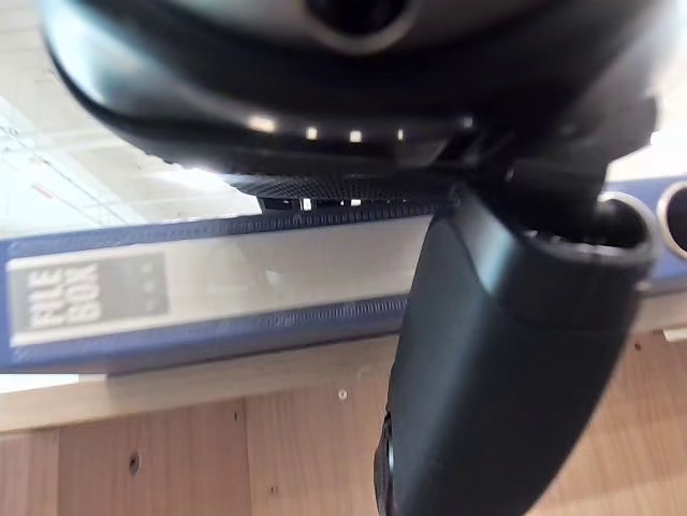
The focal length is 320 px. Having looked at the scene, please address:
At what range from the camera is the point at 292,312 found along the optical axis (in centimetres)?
9.9

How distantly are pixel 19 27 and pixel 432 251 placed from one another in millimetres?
225

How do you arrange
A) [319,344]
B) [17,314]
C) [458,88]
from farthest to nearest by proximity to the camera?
[319,344] > [17,314] > [458,88]

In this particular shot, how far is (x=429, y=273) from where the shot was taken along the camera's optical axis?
64 millimetres

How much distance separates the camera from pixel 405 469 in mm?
67

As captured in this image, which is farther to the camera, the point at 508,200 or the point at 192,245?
the point at 192,245

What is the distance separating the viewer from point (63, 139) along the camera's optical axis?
19.5 cm

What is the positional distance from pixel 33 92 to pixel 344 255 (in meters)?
0.206

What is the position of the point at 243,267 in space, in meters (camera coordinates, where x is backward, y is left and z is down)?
(-0.098, 0.035, -0.002)

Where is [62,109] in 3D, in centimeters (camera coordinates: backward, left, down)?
(-18.0, 16.8, -9.5)

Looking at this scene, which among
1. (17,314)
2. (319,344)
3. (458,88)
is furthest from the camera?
(319,344)

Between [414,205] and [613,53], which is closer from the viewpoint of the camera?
[613,53]

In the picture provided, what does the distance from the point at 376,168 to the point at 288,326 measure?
61mm

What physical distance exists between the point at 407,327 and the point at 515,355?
0.085ft

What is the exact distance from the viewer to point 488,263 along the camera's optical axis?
0.160 ft

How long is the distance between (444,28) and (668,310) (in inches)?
7.34

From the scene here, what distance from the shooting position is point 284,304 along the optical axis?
0.323 ft

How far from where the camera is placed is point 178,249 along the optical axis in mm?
96

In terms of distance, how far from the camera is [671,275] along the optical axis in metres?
0.129

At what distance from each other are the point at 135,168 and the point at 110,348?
183 millimetres

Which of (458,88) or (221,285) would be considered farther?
(221,285)

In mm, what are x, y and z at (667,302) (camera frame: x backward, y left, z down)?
(-152, -149, 13)

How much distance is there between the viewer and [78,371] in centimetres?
9.7
